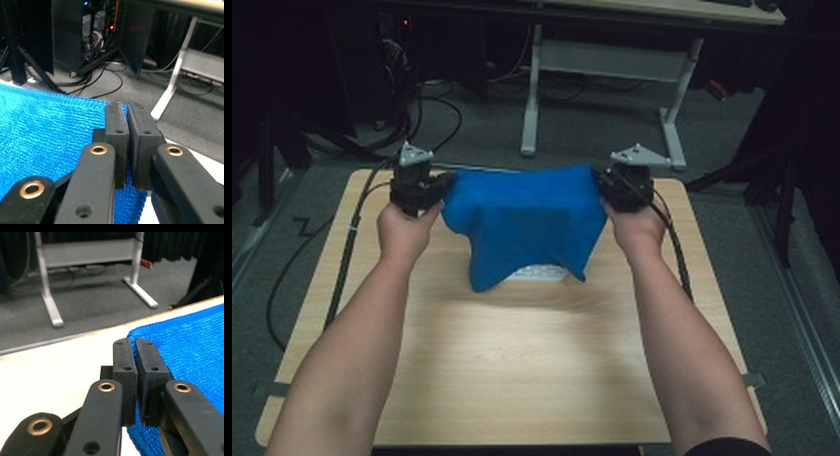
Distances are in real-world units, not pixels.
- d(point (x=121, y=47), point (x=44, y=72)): 81 cm.
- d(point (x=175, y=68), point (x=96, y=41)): 68 cm.
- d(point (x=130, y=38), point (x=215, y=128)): 92 cm.
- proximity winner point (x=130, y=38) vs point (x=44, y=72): Point (x=44, y=72).
